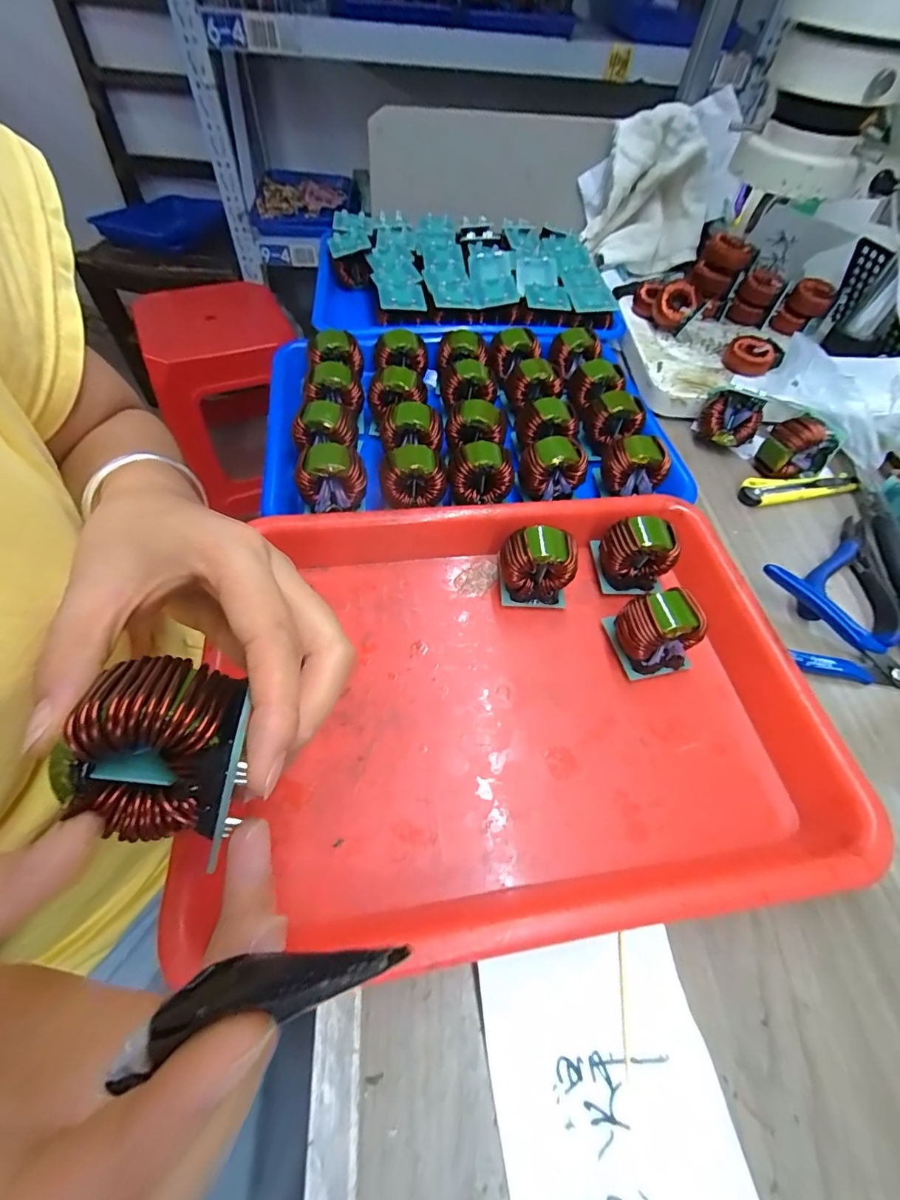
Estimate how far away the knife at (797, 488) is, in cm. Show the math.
Edges: (737, 493), (858, 489)
Physical span across the line of sight ~ 10.6 cm
Apparent span = sqrt((858 - 737)**2 + (493 - 489)**2) = 121 px
Focal length ~ 460 px
Distance = focal length * physical span / apparent span = 460 * 10.6 / 121 = 40.3 cm
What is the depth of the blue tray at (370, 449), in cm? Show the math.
Edges: (262, 485), (690, 471)
Physical span across the line of sight ~ 37.2 cm
Apparent span = sqrt((690 - 262)**2 + (485 - 471)**2) = 428 px
Distance = focal length * physical span / apparent span = 460 * 37.2 / 428 = 40.0 cm
